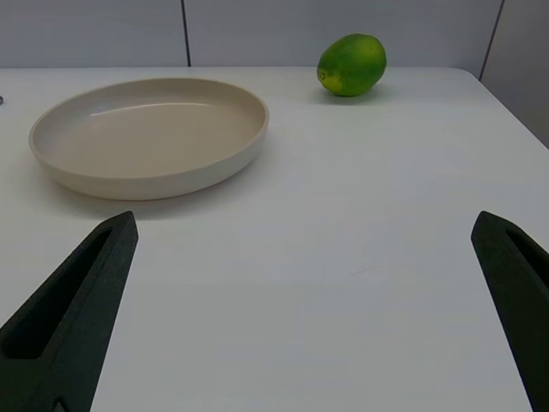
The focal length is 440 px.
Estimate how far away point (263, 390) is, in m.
0.207
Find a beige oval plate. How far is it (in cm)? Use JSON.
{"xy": [149, 136], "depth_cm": 41.1}
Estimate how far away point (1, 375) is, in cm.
7.5
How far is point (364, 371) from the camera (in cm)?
21.4
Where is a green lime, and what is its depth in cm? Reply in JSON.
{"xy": [351, 65], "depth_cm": 45.4}
